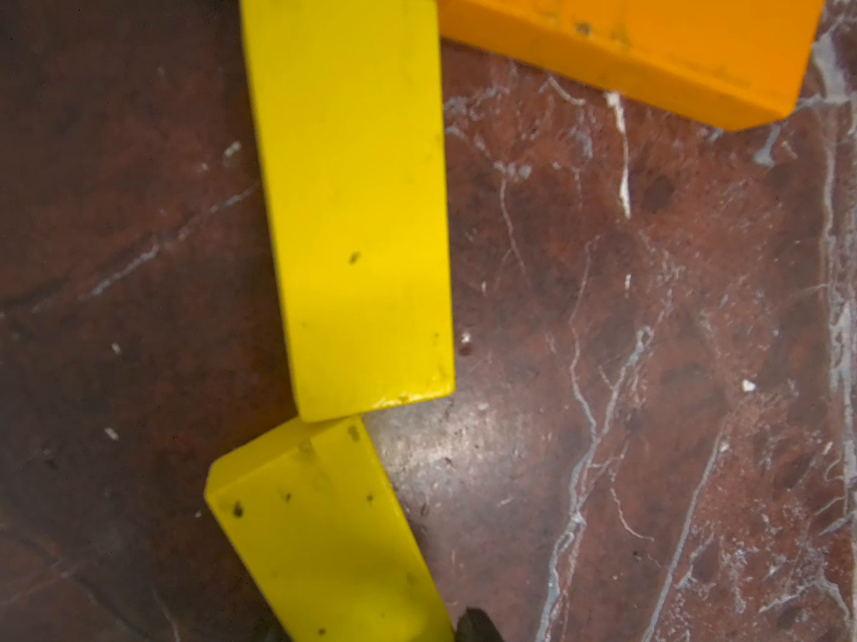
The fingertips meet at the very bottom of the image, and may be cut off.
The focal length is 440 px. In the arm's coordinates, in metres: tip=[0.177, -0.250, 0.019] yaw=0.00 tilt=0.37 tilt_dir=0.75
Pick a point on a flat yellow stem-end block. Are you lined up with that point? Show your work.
Flat yellow stem-end block: pixel (331, 572)
Spot straight below the gripper: (371, 632)
Offset right in the image ≈ -0.009 m
Offset up in the image ≈ 0.019 m
Image right, in the arm's axes = (cos(yaw), sin(yaw)) = (cos(0.00), sin(0.00)) = (1.000, 0.000)
Image up, in the arm's axes = (-sin(yaw), cos(yaw)) = (0.000, 1.000)
Move = offset right × image right + offset up × image up = -0.009 × (1.000, 0.000) + 0.019 × (0.000, 1.000) = (-0.009, 0.019) m
New position = tip + move = (0.177, -0.250) + (-0.009, 0.019) = (0.168, -0.231) m
Length of the move = √((-0.009)² + 0.019²) = 0.021 m
Lined up (within 0.02 m)? 0.021 ≥ 0.02, so no
